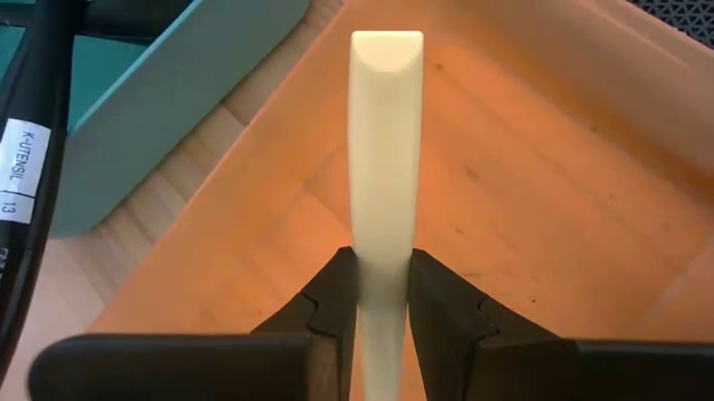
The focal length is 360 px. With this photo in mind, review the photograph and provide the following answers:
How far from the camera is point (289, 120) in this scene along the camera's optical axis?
16.3cm

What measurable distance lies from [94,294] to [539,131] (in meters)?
0.275

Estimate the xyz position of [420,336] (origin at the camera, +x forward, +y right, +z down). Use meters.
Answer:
(0.089, 0.017, 0.033)

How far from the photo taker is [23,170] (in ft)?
0.402

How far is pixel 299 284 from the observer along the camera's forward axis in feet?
0.647

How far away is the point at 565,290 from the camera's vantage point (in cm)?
17.1

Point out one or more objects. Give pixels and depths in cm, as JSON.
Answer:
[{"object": "small knife", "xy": [386, 145], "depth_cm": 9.3}]

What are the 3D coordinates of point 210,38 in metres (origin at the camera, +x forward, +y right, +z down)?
(0.161, -0.064, -0.074)

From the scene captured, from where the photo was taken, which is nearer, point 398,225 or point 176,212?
point 398,225

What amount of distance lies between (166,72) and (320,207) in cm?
9.6

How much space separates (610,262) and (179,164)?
238 mm

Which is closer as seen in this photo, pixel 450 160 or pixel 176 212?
pixel 450 160

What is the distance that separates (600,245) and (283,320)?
0.167m

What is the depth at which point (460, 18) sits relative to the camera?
18.3 centimetres

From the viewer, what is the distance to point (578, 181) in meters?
0.173

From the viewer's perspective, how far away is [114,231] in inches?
8.84

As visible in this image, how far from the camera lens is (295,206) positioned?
0.658 ft

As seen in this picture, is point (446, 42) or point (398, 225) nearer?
point (398, 225)
